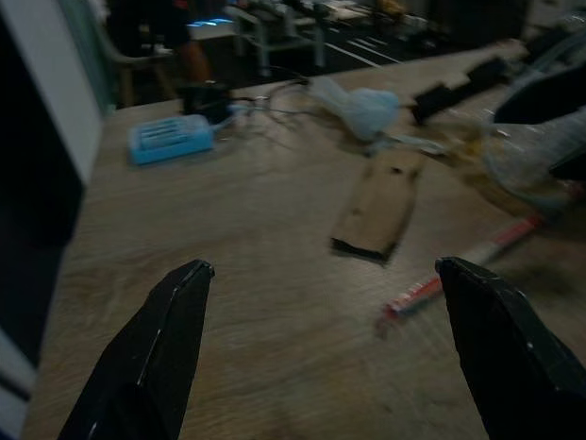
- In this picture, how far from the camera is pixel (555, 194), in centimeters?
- 29.0 cm
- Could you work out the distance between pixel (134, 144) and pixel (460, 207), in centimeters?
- 31.5 cm
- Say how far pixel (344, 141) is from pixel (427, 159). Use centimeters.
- 8.9 cm
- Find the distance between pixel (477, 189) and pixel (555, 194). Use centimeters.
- 5.4 cm
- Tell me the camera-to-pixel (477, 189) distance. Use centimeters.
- 31.4 cm
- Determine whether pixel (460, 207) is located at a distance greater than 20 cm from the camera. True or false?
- true
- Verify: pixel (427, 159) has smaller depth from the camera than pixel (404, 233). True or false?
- false
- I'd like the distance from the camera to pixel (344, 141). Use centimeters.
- 40.7 cm
